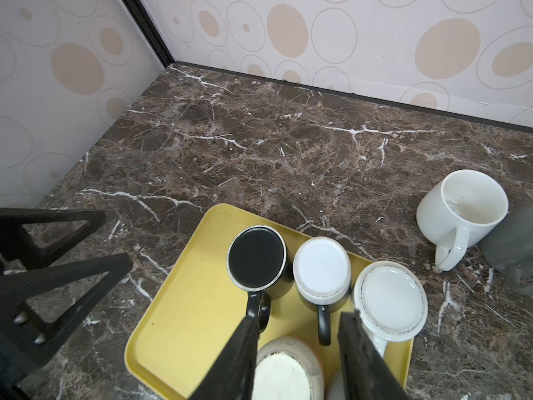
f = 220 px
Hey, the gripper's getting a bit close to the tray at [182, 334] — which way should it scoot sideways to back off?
right

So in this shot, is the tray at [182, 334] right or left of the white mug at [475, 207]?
left

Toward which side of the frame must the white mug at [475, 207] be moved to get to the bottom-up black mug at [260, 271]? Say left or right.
left

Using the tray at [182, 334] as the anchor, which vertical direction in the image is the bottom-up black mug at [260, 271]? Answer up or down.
up

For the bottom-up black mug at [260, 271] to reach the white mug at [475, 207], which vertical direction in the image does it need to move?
up

